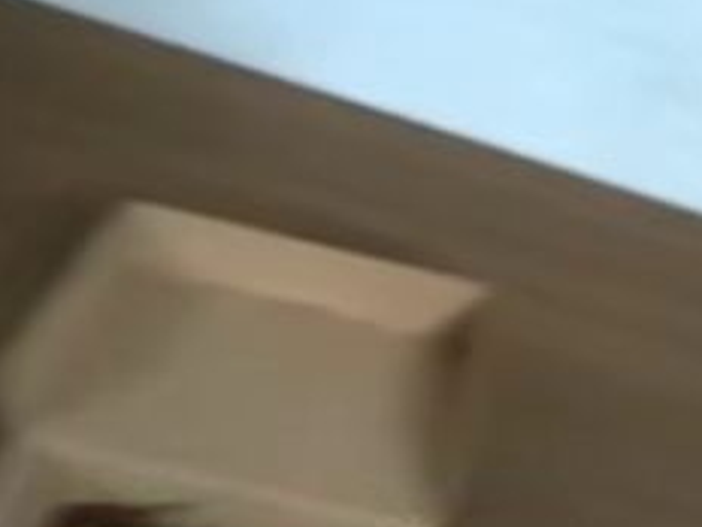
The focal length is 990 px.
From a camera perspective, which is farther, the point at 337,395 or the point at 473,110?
the point at 473,110

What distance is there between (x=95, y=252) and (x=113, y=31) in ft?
0.868

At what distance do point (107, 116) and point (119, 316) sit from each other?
0.218m

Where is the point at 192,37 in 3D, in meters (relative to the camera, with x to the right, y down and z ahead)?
(-0.111, -0.160, 0.735)

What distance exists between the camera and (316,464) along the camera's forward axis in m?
0.455

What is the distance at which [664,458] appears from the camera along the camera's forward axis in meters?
0.569

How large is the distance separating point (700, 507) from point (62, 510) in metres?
0.354

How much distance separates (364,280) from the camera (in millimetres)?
528

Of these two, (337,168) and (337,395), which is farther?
(337,168)

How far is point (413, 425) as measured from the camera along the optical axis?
0.479m

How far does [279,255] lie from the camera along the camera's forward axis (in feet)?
1.738

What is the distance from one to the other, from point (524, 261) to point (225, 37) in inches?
10.54

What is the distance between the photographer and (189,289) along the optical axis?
54.4 centimetres

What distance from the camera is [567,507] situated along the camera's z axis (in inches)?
21.60

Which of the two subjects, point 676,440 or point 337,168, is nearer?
point 676,440

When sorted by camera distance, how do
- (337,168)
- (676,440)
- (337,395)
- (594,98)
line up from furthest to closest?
1. (337,168)
2. (594,98)
3. (676,440)
4. (337,395)

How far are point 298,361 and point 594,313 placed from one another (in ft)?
0.721

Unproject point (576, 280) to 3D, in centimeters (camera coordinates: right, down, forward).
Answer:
(15.0, 1.1, 63.9)

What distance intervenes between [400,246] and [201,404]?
0.698 feet

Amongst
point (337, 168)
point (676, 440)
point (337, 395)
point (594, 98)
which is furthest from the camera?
point (337, 168)

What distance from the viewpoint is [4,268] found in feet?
2.039

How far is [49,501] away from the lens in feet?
1.610

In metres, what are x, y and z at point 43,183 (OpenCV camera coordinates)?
(-0.194, -0.050, 0.660)
